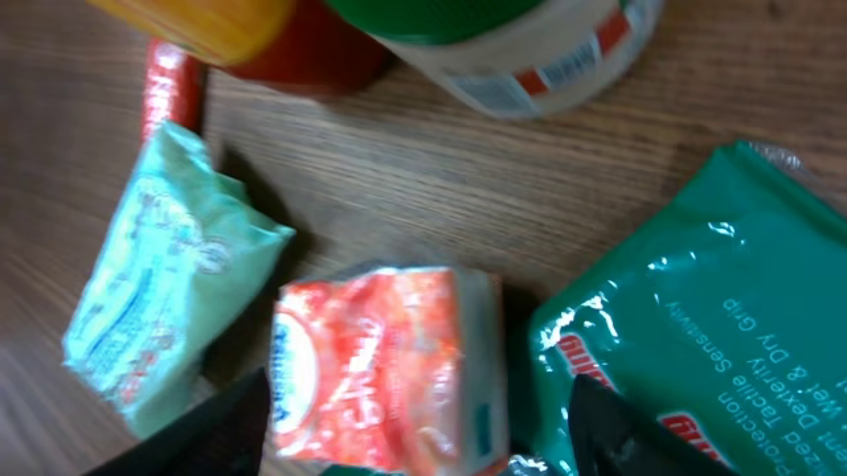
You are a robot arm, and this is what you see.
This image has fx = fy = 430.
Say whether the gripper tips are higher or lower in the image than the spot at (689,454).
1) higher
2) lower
1
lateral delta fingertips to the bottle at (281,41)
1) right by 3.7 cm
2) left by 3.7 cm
2
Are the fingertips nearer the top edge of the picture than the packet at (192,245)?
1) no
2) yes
1
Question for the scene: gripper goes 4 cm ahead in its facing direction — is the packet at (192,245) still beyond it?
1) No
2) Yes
2
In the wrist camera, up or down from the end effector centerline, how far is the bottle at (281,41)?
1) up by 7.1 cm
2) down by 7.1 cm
1
